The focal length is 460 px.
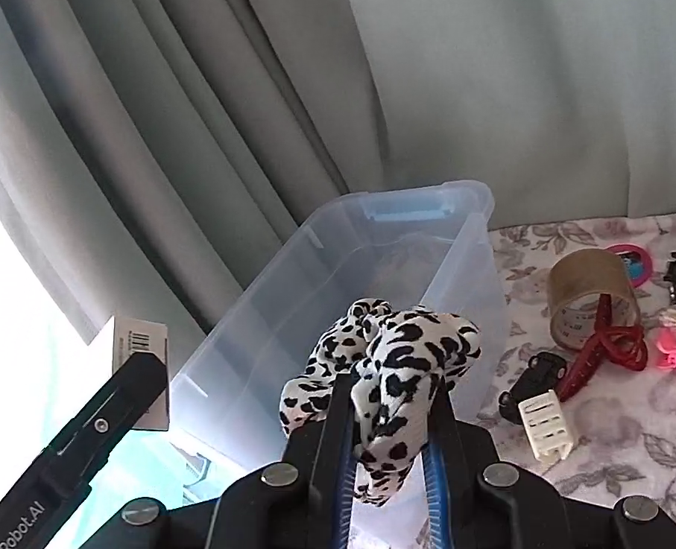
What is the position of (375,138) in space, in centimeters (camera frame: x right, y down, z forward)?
(4.4, -16.8, 54.9)

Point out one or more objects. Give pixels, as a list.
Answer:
- brown tape roll [593,296]

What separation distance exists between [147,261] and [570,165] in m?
0.453

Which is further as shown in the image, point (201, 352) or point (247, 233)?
point (247, 233)

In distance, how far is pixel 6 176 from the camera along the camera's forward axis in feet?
0.985

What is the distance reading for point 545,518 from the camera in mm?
58

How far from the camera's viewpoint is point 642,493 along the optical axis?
0.256 m

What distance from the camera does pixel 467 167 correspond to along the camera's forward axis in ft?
1.692

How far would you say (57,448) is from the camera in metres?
0.118

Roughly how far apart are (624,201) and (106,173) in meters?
0.541

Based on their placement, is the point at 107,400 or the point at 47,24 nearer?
the point at 107,400

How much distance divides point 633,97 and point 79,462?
18.83 inches

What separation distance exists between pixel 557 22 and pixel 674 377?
0.345 m

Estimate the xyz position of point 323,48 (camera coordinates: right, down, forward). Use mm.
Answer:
(-21, -257, 477)

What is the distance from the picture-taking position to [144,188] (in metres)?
0.381

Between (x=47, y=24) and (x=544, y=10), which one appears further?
(x=544, y=10)

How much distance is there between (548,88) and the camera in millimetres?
401

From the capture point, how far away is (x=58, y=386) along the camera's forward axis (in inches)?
46.61
